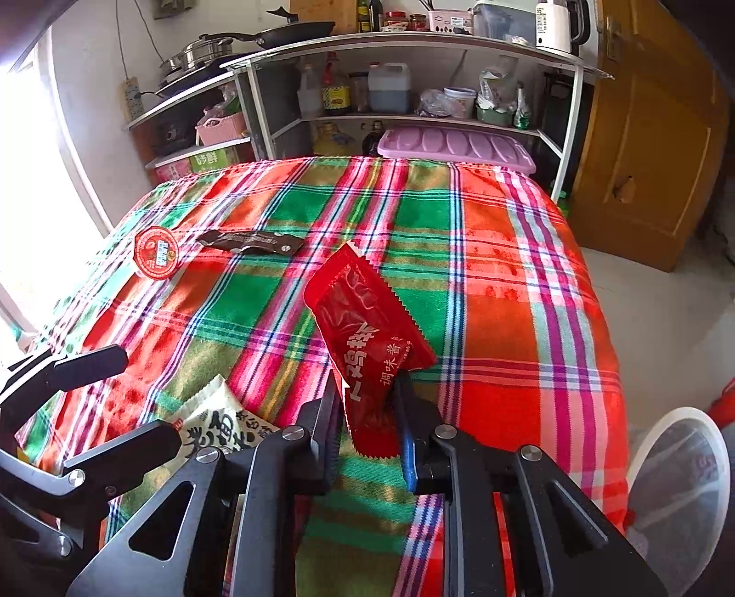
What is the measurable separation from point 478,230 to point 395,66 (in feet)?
3.291

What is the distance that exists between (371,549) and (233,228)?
0.251 metres

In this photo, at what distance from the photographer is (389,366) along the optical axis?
106 millimetres

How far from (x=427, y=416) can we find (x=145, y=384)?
167 millimetres

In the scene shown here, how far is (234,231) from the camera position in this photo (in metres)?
0.224

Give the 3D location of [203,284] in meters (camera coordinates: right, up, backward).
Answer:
(-0.120, 0.019, -0.186)

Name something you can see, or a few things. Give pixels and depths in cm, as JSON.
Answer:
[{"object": "red sachet", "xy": [362, 321], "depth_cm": 11.0}]

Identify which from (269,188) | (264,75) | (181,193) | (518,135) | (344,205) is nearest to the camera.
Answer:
(344,205)

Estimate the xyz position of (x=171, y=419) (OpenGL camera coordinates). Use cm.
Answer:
(-10.2, -5.8, -11.5)

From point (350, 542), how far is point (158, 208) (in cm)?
42.7

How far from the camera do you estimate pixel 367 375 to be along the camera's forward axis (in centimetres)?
10.4

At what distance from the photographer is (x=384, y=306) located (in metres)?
0.116

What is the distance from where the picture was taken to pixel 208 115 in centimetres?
75.2

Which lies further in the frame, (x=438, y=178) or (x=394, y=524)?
(x=438, y=178)

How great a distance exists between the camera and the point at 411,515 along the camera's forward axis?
0.089 metres

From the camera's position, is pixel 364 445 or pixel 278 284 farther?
pixel 278 284

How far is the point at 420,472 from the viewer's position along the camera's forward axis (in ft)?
0.214

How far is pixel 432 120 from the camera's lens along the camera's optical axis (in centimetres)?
86.4
